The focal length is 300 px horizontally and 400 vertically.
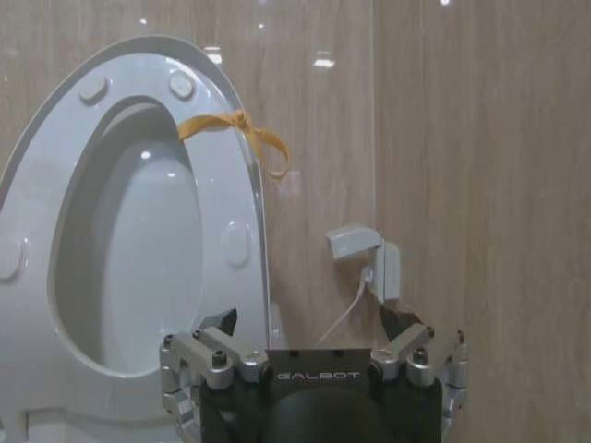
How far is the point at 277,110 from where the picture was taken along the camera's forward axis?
0.731m

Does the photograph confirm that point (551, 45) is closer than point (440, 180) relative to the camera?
Yes

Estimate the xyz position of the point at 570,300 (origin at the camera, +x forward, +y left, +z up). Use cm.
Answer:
(26.1, -24.3, -5.3)

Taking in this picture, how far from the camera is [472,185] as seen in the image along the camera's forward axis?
39.2 cm

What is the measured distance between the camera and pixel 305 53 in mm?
742

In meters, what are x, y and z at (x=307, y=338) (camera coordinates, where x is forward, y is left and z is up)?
(0.718, -0.022, -0.211)

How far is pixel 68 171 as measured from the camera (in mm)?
410

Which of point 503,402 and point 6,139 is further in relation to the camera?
point 6,139

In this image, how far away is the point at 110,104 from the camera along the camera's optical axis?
43.2 centimetres

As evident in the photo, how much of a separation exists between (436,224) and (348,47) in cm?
43.9

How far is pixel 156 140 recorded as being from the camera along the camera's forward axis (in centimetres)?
47.9

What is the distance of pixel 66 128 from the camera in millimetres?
422

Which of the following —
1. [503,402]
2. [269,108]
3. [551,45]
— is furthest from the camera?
[269,108]

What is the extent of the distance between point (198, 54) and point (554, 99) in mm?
481

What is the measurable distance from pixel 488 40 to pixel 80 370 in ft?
1.898

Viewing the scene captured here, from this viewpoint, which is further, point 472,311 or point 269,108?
point 269,108

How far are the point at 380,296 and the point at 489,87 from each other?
1.214 feet

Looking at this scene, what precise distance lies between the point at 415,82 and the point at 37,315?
0.632 meters

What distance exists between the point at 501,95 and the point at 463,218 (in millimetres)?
127

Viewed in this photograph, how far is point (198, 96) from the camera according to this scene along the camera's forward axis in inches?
17.38

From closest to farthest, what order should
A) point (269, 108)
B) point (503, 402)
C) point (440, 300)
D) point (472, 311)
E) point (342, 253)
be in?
point (503, 402) < point (472, 311) < point (440, 300) < point (342, 253) < point (269, 108)

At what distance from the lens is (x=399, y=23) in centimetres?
60.7

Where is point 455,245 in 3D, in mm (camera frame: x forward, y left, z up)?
(429, -229, -26)
